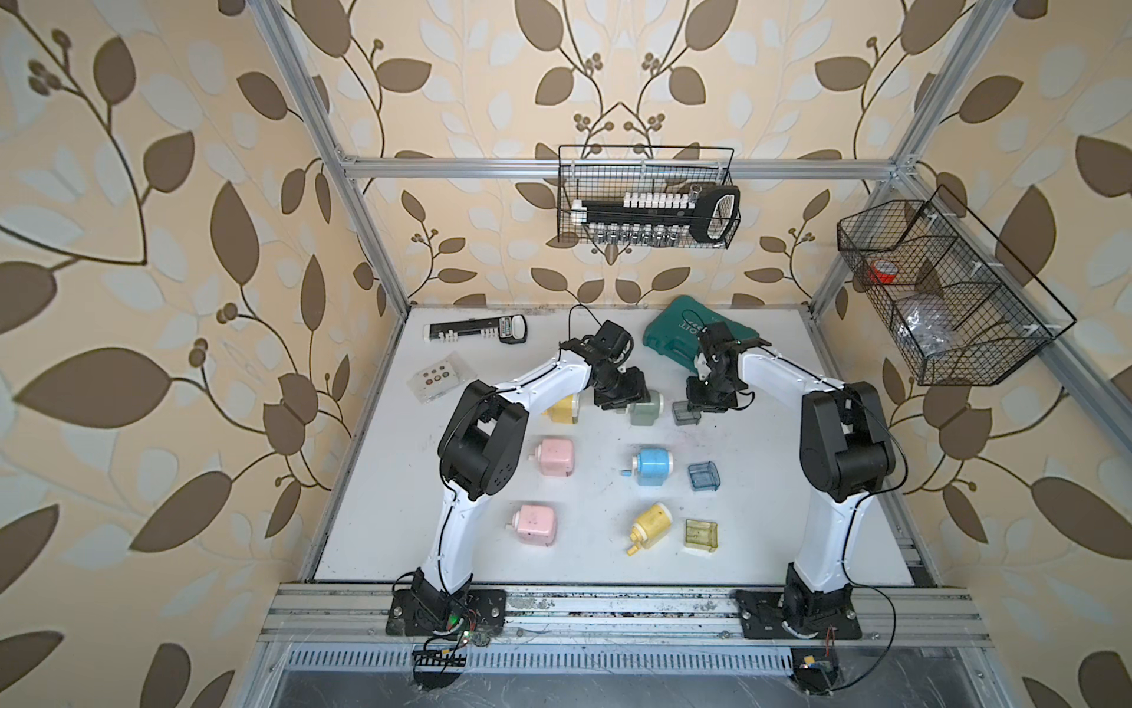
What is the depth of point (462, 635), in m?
0.729
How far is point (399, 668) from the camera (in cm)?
71.0
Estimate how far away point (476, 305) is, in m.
1.251
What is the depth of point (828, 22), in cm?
74.7
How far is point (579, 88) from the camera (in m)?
0.822
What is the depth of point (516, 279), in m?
1.192
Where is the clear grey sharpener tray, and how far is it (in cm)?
(682, 417), 100.0 cm
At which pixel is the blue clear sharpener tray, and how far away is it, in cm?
(704, 477), 92.0 cm
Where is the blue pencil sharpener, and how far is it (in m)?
(650, 466), 0.850 m
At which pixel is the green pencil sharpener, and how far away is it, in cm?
(643, 414), 95.6 cm
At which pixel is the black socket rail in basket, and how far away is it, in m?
(710, 213), 0.850 m
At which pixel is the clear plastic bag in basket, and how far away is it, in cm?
(927, 325), 71.2 cm
